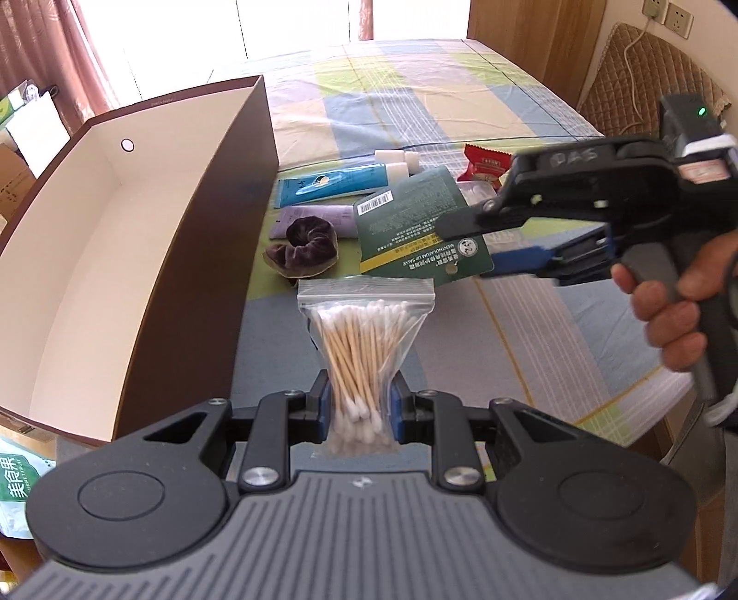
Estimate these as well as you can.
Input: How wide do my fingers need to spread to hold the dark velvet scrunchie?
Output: ~2.3 inches
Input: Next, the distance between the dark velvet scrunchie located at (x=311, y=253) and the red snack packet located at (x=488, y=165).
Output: ~7.4 inches
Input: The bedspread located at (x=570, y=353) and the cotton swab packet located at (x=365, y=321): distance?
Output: ~7.7 inches
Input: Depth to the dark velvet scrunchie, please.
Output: ~10.0 inches
